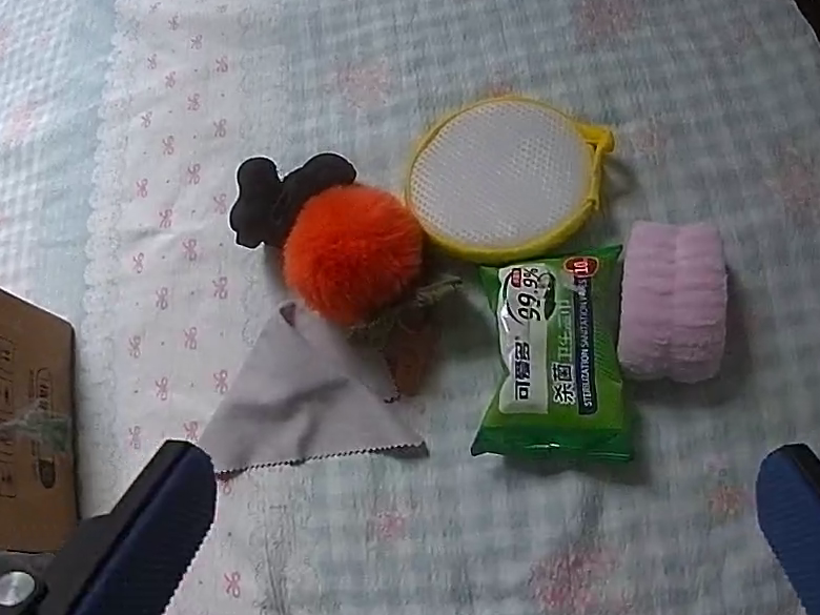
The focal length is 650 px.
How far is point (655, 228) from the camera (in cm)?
31.9
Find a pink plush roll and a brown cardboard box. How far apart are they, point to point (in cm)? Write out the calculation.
Pink plush roll: at (675, 266), depth ~ 30.2 cm
Brown cardboard box: at (20, 470), depth ~ 30.9 cm
Gap in the image plane ~ 39.8 cm
Depth gap = 30.9 - 30.2 = 0.7 cm
Straight-line distance = sqrt(gap in the image plane**2 + depth gap**2) = sqrt(39.8**2 + 0.7**2) = 39.8 cm
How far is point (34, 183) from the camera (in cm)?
46.0
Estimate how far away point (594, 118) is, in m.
0.38
